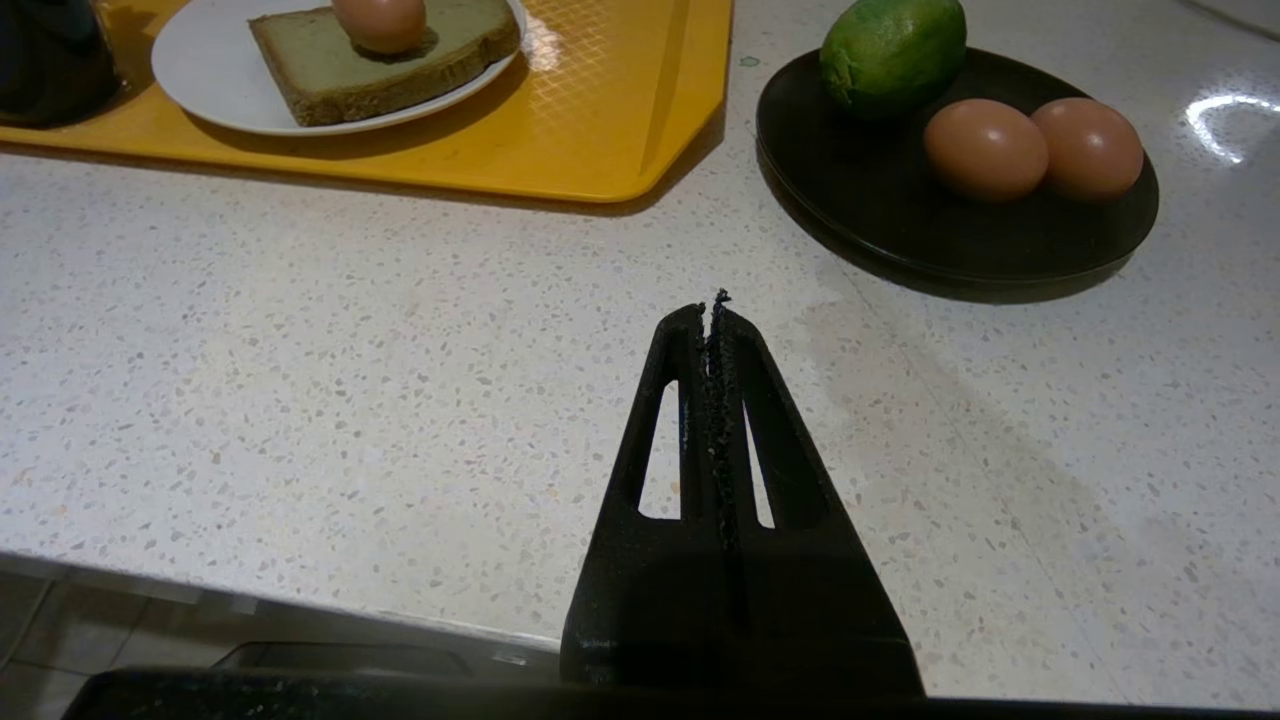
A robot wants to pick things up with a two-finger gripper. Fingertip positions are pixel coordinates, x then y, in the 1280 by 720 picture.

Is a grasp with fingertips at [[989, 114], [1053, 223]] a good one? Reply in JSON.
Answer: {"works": true}

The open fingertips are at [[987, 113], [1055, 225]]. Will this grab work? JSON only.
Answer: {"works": true}

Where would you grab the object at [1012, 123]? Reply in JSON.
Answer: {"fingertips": [[890, 144], [1053, 214]]}

